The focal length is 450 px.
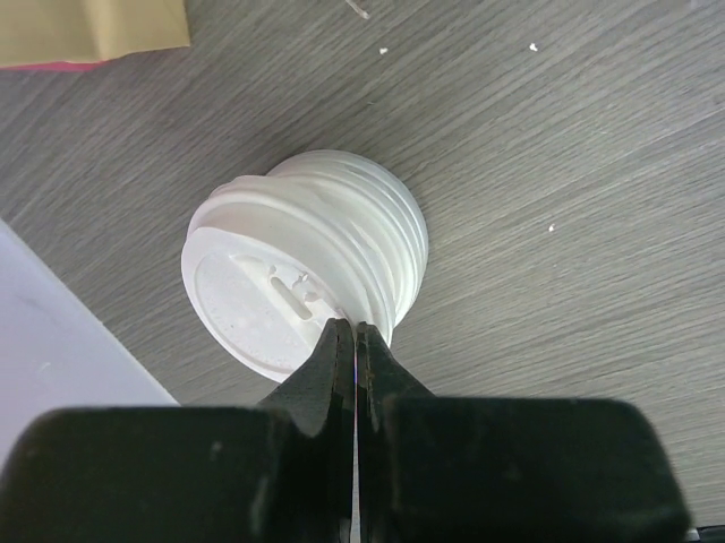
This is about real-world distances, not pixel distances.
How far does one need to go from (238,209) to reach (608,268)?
159 mm

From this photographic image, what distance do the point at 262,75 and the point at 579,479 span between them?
0.638 ft

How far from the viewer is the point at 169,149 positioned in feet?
0.706

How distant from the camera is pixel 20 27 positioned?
11.6 centimetres

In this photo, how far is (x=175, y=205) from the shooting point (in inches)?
9.09

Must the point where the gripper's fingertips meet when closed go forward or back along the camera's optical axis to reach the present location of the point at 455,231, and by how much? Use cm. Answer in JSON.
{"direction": "forward", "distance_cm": 5.4}

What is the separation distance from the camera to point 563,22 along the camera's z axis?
0.155 meters

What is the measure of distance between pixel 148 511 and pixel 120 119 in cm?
22.9

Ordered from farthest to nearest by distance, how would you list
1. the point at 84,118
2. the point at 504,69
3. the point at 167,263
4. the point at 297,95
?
1. the point at 167,263
2. the point at 84,118
3. the point at 297,95
4. the point at 504,69

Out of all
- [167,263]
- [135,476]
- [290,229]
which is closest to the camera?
[135,476]

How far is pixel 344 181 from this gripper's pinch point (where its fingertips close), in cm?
5.5

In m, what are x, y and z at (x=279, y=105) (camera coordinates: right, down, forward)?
(-0.037, -0.073, 0.193)

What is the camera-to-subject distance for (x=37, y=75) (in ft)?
0.692

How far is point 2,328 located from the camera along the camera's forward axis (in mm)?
308

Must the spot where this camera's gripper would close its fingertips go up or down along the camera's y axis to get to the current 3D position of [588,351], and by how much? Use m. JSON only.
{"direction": "down", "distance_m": 0.020}

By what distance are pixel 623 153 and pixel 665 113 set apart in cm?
1.8

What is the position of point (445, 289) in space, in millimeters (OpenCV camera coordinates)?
(40, 7, 219)

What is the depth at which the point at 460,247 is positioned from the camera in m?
0.206

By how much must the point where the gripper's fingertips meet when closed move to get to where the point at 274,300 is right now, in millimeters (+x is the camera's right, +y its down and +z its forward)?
(-28, -9, 10)

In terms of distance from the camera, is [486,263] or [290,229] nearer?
[290,229]

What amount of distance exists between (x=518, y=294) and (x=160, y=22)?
0.622 feet

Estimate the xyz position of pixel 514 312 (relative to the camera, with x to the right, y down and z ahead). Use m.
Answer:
(0.074, 0.019, 0.217)

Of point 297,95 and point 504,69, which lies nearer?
point 504,69

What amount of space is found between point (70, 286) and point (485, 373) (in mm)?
258

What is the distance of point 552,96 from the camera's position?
6.60 inches

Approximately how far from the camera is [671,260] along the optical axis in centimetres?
18.7

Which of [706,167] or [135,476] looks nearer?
[135,476]
